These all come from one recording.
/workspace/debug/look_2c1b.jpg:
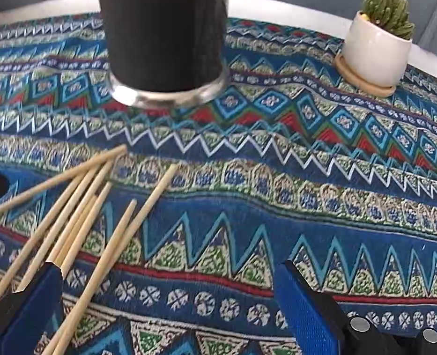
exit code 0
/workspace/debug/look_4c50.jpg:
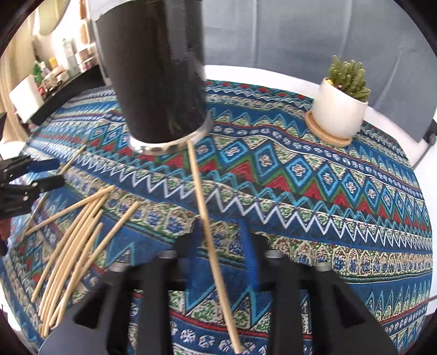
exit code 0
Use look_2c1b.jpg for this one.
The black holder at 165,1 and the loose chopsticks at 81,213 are 14.9 centimetres apart.
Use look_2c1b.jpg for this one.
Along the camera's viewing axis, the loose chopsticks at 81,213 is 16.0 centimetres out.
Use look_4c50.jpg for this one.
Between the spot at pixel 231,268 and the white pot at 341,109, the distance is 21.0 centimetres.
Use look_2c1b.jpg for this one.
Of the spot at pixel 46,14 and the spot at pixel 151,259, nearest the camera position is the spot at pixel 151,259.
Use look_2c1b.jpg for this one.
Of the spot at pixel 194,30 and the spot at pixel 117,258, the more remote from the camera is the spot at pixel 194,30.
